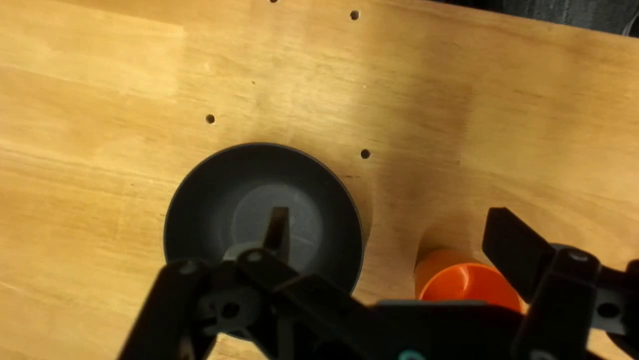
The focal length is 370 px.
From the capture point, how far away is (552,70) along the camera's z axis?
1.110 feet

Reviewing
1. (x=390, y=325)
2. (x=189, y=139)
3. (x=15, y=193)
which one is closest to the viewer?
(x=390, y=325)

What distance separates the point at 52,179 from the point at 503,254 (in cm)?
44.5

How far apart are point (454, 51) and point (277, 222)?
286mm

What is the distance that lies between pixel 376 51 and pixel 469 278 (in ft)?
0.78

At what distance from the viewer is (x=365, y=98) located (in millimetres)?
357

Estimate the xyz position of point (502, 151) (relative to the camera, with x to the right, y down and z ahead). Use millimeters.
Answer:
(172, -28, 348)

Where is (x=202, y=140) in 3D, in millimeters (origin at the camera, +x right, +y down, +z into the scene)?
(-122, -42, 378)

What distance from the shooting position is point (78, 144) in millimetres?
392

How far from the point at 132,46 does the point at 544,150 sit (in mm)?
420

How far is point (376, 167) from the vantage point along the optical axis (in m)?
0.36

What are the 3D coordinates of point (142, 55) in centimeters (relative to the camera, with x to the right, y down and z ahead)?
(-18.3, -12.9, 37.7)

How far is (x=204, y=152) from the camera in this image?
37.9 cm

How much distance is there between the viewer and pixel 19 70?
392 millimetres

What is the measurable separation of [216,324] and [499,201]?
12.40 inches

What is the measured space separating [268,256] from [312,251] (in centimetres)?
26.1

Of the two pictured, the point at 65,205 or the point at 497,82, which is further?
the point at 65,205

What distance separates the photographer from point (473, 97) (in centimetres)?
34.7

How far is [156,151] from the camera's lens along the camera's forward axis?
384 millimetres

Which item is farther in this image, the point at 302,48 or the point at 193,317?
the point at 302,48

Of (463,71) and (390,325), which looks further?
(463,71)

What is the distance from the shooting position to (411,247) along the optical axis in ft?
1.19

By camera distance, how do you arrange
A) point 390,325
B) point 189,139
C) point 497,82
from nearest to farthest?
1. point 390,325
2. point 497,82
3. point 189,139
